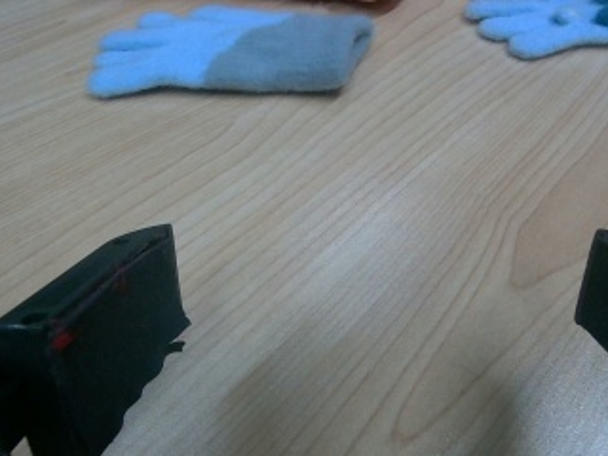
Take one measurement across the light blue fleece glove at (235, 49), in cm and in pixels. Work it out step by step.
Physical size ≈ 13.5 cm
Endpoints: (100, 54), (368, 45)
Size in pixels = √((368 - 100)² + (54 - 45)²) = 268 px
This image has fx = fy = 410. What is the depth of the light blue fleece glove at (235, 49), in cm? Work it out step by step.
Distance from the camera = focal length × physical size / size in pixels = 410 × 13.5 / 268 = 20.7 cm
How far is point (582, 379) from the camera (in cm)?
11.0
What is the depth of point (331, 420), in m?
0.105
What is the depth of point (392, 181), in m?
0.156
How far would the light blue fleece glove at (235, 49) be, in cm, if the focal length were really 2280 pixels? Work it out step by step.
Distance from the camera = focal length × physical size / size in pixels = 2280 × 13.5 / 268 = 114.9 cm
